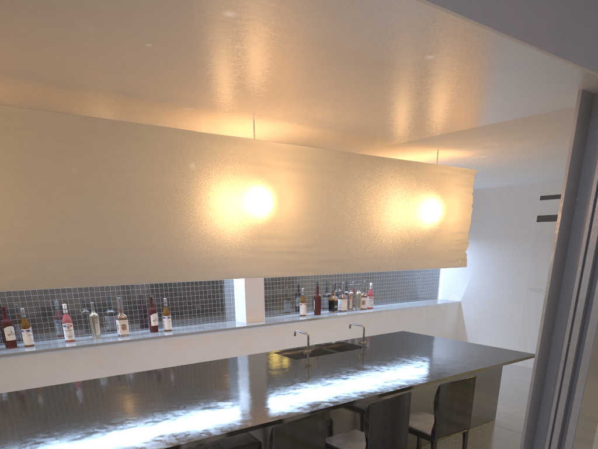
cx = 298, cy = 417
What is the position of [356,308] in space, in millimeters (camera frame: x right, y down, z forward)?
(400, -757, 3343)

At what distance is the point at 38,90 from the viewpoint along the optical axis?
1222 millimetres

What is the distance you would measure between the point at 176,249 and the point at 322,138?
0.78 metres

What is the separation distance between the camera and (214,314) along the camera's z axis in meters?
2.83

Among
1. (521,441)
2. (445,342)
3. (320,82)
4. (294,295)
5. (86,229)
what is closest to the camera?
(320,82)

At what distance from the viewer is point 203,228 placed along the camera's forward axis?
148cm

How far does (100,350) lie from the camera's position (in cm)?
230

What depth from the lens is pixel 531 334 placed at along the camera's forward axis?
11.3ft

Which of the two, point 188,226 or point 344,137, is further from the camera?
point 344,137

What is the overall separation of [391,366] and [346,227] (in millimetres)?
585

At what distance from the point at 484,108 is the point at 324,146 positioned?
72 cm

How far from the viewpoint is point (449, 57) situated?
102 cm

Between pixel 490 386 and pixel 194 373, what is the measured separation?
1421 mm

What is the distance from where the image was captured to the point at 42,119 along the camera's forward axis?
1167 mm

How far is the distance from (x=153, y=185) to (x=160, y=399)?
65 centimetres

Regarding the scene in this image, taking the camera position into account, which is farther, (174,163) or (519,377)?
(519,377)

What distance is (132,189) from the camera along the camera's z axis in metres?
1.33

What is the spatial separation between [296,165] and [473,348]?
1.25 metres

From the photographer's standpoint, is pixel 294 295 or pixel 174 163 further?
pixel 294 295

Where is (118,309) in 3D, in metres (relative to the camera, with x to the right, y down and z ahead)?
(-0.90, -0.54, 2.40)

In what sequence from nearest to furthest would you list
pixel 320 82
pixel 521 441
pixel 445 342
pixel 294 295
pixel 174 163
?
pixel 320 82
pixel 174 163
pixel 521 441
pixel 445 342
pixel 294 295

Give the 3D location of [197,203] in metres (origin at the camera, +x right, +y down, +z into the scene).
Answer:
(-0.31, -0.64, 1.44)

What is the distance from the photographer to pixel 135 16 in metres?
0.83
